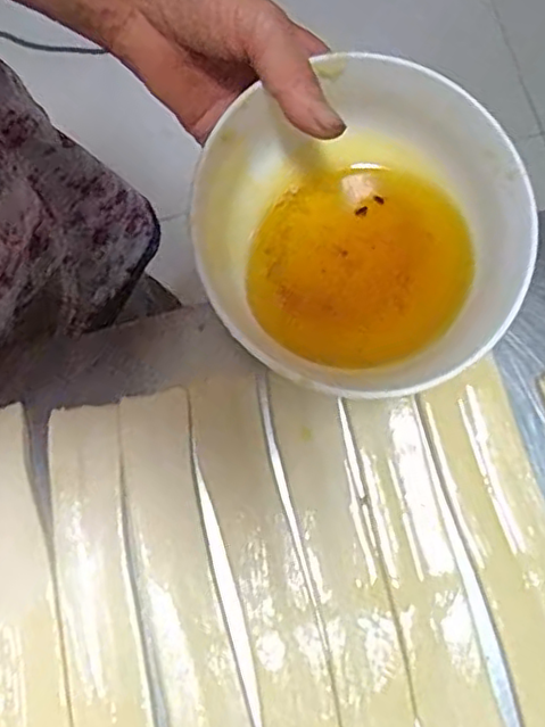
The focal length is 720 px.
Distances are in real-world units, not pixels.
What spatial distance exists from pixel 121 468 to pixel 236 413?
0.073m

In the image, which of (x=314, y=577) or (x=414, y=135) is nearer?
(x=414, y=135)

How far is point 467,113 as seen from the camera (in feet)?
1.010

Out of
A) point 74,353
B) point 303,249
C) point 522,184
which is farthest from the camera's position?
point 74,353

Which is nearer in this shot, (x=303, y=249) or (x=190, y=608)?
(x=303, y=249)

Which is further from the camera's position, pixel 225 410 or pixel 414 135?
pixel 225 410

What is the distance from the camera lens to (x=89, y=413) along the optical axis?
1.464 ft

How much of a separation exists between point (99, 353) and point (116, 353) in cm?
1.1

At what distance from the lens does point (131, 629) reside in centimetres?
42.8

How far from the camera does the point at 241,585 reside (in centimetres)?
43.1

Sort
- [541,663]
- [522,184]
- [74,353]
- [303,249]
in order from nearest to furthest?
[522,184] < [303,249] < [541,663] < [74,353]

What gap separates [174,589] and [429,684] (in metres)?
0.148

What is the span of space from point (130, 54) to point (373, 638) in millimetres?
332

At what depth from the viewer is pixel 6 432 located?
1.460 feet

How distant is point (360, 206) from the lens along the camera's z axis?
1.184 ft

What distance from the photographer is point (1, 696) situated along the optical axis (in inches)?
16.85

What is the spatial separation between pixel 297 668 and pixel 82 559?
0.133 m

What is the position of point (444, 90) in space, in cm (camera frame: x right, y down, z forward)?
(7.7, -12.2, 30.6)

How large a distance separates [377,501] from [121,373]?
6.78 inches

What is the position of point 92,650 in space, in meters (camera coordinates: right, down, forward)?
(-0.097, 0.153, 0.428)

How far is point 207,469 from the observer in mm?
444

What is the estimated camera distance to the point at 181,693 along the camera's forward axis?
0.423m

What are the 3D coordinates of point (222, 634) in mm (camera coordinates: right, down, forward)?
(-27, 146, 427)
